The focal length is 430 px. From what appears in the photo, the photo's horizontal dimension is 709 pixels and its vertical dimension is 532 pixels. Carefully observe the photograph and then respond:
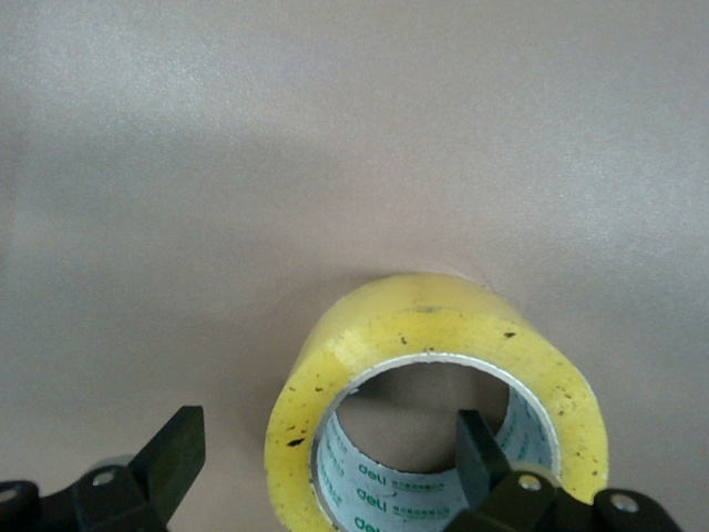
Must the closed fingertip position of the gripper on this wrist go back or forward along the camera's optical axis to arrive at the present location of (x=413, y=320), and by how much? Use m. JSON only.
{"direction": "back", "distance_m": 0.040}

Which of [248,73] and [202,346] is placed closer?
[248,73]

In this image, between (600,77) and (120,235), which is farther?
(120,235)

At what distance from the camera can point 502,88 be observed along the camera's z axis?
0.513 feet

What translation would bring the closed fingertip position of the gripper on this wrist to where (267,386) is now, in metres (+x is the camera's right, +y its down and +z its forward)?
(-0.029, -0.012, 0.021)

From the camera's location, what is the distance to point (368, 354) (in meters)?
0.126

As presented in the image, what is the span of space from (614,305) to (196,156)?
0.176 metres

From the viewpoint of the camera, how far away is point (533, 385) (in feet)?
0.412

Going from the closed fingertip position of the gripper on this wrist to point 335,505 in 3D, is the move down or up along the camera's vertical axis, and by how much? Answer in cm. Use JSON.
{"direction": "down", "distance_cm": 1.8}

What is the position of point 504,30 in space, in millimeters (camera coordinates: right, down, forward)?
(53, -86, 153)

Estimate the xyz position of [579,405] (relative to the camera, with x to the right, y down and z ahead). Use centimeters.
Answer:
(6.5, 3.9, 12.5)

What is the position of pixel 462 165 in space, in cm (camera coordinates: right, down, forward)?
(4.0, -4.0, 16.3)

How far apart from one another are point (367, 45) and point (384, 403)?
5.60 inches

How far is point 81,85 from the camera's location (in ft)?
0.541

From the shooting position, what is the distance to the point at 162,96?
0.164 m

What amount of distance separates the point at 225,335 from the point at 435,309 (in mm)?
99

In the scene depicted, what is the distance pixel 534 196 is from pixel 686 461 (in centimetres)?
13.2

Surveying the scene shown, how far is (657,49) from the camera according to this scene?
151mm

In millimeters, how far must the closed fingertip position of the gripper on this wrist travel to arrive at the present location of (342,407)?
22

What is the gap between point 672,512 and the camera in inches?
7.34

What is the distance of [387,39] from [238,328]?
0.127 meters

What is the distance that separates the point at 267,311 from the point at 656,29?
0.178m

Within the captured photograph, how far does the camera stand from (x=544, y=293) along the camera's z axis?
17.1 centimetres

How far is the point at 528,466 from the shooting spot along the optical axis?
0.111 meters
